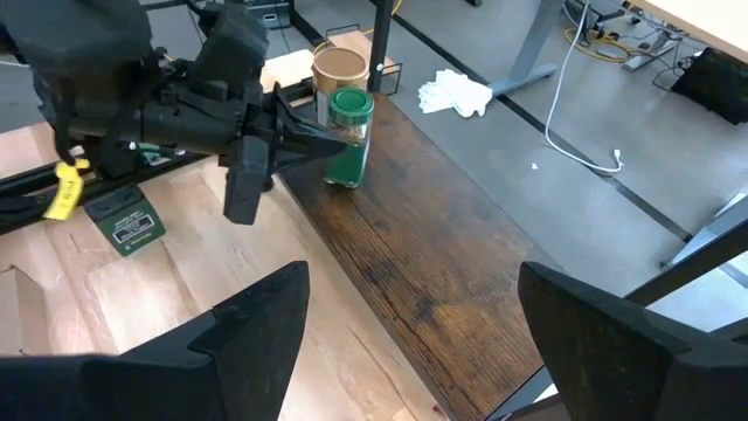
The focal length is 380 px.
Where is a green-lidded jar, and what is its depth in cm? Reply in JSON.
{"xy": [352, 103], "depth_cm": 37.7}
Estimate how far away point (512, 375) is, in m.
0.337
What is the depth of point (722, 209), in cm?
173.2
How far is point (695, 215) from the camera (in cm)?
181.7
